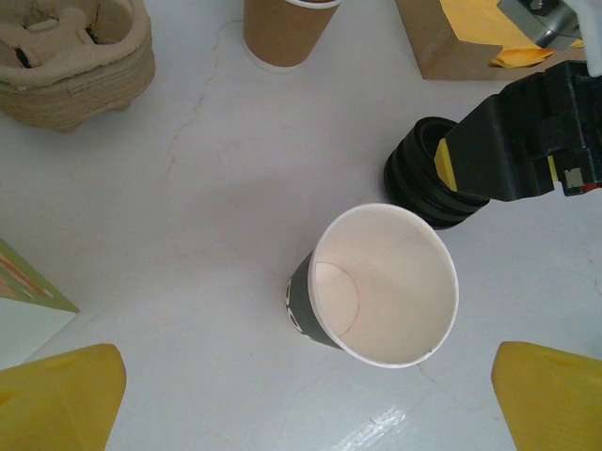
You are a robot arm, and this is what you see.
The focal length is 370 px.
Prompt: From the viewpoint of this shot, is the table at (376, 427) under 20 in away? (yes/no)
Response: yes

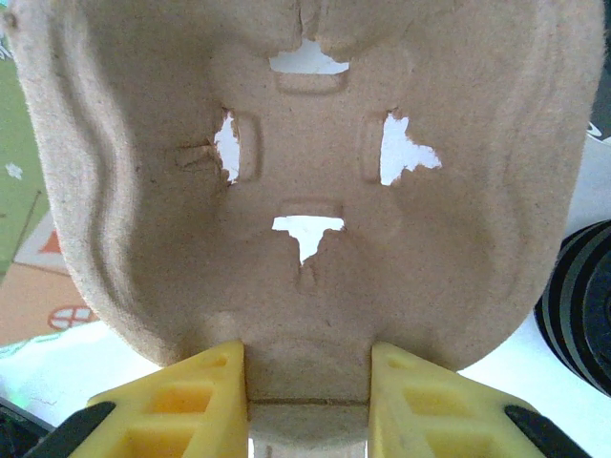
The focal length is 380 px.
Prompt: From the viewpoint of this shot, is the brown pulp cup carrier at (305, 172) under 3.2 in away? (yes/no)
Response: no

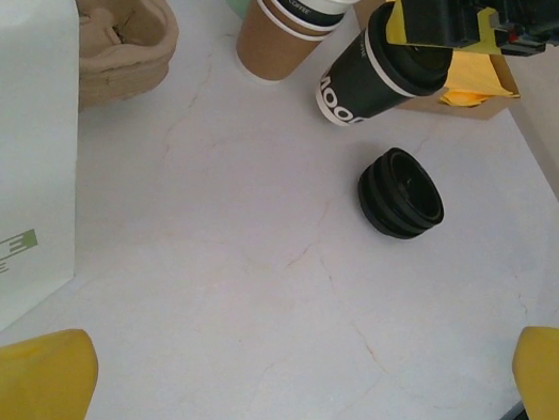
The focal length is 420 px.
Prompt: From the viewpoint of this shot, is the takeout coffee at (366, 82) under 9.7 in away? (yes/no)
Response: no

